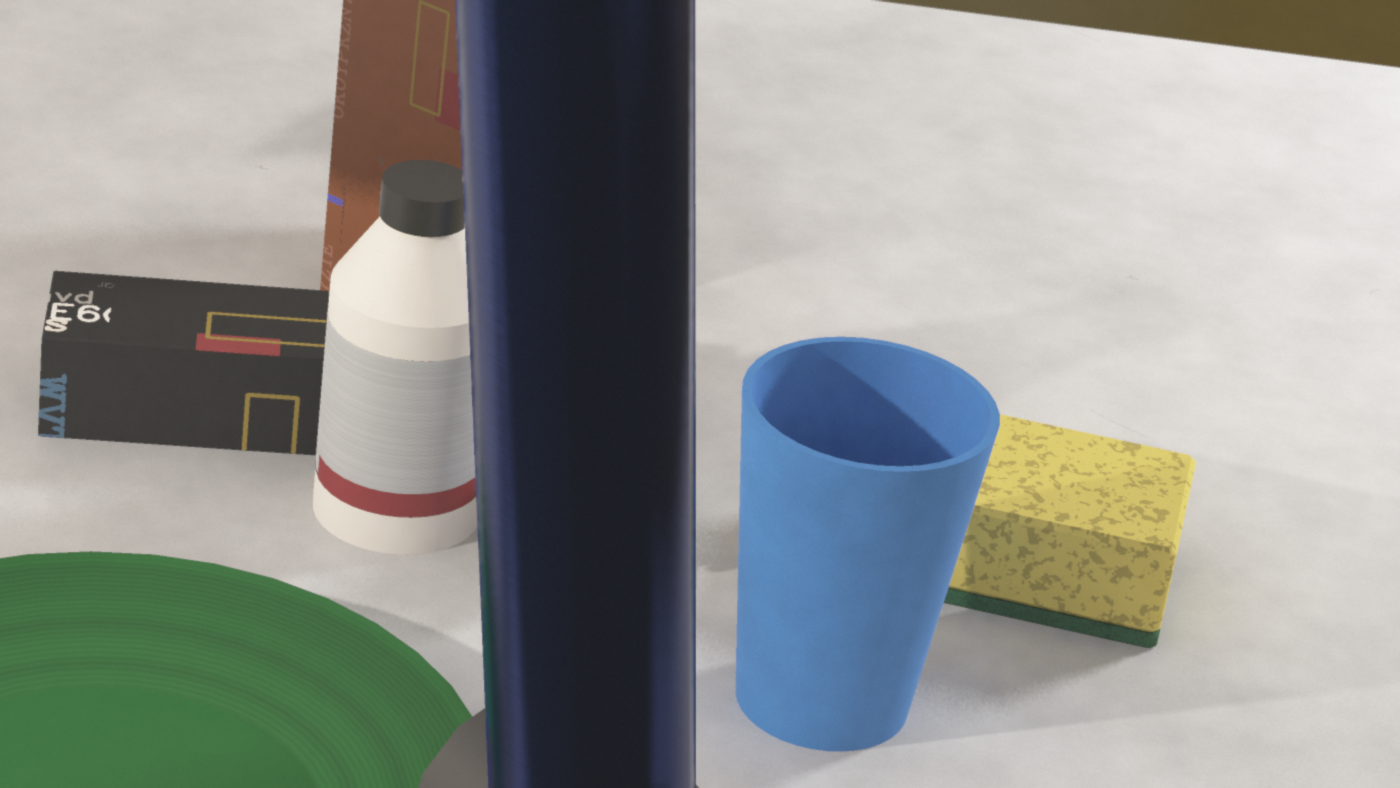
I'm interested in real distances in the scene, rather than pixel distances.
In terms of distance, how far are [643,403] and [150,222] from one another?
0.680m

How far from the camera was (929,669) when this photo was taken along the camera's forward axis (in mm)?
1264

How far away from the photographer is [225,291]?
52.91 inches

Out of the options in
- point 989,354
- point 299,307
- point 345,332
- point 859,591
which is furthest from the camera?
point 989,354

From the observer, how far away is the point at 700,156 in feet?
5.158

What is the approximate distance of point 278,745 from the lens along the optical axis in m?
1.177

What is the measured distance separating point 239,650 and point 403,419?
4.04 inches

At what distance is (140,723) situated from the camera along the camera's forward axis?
3.865 ft

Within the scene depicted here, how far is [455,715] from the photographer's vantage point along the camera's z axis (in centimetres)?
117.1

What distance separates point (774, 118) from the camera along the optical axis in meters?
1.612

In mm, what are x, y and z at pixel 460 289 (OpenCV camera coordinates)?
(-79, -34, 1246)

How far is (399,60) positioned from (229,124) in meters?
0.204

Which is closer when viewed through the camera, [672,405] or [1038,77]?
[672,405]

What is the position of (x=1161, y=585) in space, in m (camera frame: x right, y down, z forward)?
(0.156, 0.065, 1.277)

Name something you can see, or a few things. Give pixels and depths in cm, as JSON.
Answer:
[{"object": "cup", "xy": [849, 531], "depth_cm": 116.3}, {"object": "bottle", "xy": [400, 374], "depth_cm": 125.0}]

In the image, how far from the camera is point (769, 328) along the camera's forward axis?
1453 mm

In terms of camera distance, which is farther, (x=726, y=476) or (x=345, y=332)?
(x=726, y=476)

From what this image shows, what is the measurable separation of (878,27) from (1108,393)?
1.052 ft
